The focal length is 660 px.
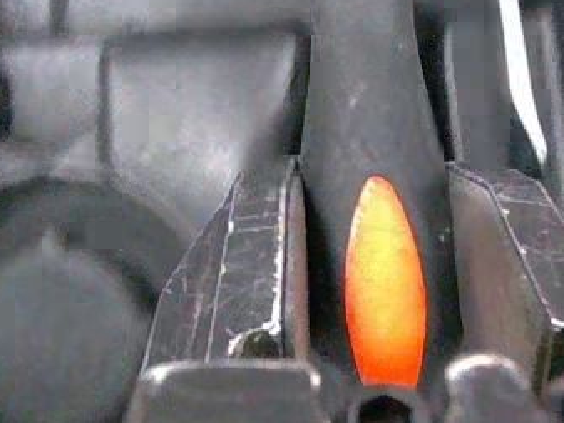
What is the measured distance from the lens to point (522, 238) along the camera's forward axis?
0.234ft

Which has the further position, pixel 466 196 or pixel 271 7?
pixel 271 7

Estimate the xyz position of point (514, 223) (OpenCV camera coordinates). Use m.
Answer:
(0.027, 0.001, 0.074)

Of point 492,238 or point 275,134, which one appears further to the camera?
point 275,134

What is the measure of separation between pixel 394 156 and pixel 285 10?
0.038m

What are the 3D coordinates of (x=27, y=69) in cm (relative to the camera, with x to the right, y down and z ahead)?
(-4.0, -2.3, 10.7)

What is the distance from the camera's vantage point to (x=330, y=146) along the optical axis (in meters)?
0.089

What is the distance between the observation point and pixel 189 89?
10.7 cm

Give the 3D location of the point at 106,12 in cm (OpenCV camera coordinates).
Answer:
(-2.9, -3.3, 11.0)

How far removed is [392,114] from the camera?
8.9 cm

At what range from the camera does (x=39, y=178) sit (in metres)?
0.102

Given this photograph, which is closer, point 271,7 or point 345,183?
point 345,183

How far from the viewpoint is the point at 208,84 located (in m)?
0.107

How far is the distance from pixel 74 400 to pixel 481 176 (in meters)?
0.064

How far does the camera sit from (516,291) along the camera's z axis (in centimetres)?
6.7

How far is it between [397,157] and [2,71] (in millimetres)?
64

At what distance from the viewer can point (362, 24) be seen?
9.1 centimetres

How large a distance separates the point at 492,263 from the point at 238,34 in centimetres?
5.9

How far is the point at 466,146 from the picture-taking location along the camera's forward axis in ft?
0.364

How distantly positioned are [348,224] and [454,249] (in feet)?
0.050
